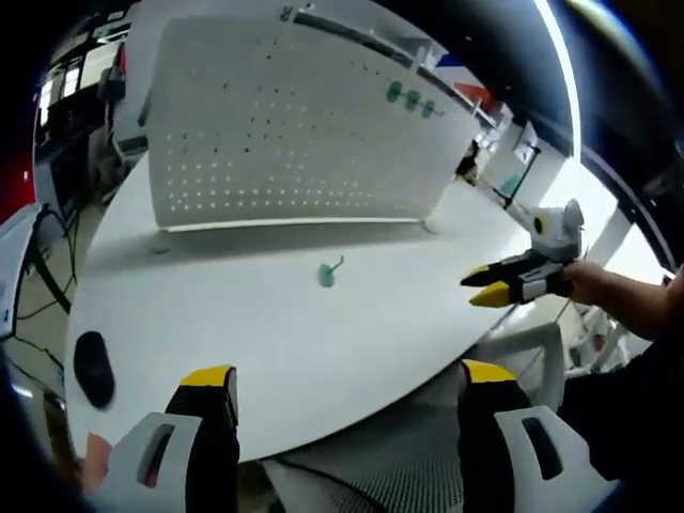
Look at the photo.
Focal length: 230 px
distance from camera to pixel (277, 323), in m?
0.293
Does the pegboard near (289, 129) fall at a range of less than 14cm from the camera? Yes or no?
No.
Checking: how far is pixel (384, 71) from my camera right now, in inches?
11.3
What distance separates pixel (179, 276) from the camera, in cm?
28.0
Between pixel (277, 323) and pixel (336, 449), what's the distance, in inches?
7.2
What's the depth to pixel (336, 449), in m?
0.195
